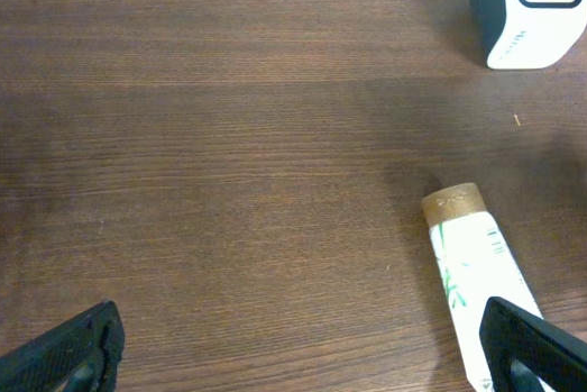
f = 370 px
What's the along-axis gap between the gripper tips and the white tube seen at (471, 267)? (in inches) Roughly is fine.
About 6 inches.

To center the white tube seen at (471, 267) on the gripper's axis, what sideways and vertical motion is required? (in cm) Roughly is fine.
13 centimeters right, 10 centimeters down.

